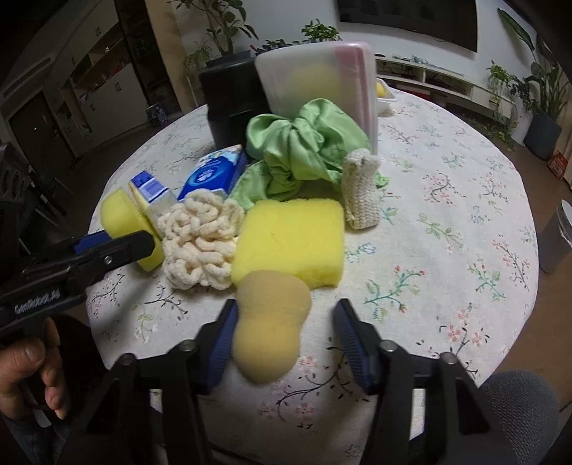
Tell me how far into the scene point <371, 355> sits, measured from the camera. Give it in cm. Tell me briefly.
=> 7.2 centimetres or so.
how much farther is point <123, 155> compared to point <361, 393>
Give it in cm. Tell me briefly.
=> Something like 160.1 centimetres.
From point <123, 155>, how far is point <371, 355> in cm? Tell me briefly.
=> Looks like 259.8 centimetres.
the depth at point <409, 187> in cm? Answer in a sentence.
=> I'd estimate 17.6 centimetres.
